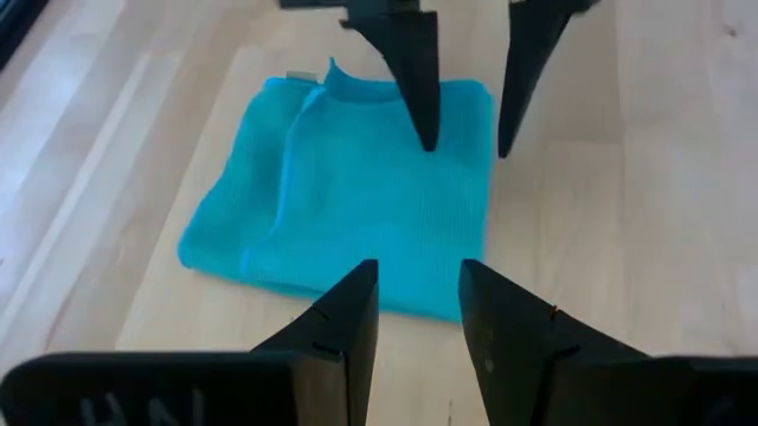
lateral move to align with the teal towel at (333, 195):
left by 4 centimeters
